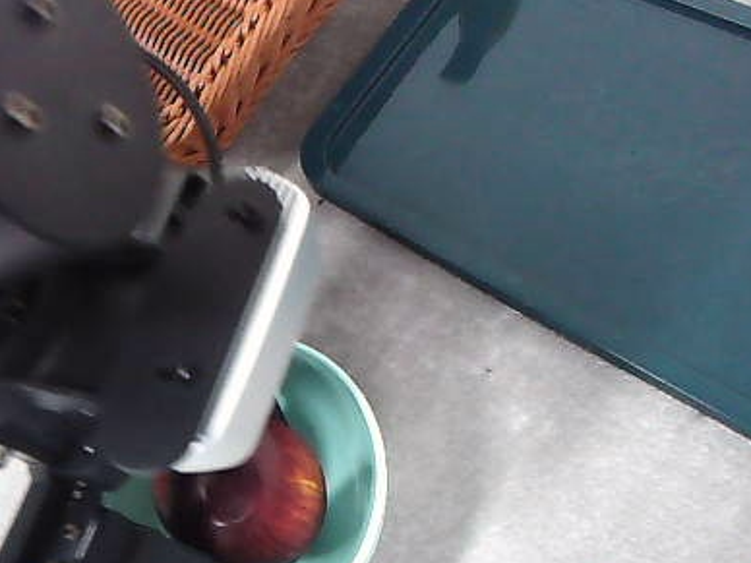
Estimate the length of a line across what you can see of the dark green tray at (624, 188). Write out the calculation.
Real size ≈ 16.5 cm
Edge pixels: (565, 335), (746, 6)
Apparent size = sqrt((746 - 565)^2 + (335 - 6)^2) = 376 px
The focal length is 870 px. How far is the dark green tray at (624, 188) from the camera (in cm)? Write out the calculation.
Depth = focal length * real size / apparent size = 870 * 16.5 / 376 = 38.2 cm
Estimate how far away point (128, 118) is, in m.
0.16
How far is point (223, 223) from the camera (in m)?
0.19
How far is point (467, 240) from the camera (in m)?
0.38
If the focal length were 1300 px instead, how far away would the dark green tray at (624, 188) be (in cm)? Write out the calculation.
Depth = focal length * real size / apparent size = 1300 * 16.5 / 376 = 57.0 cm
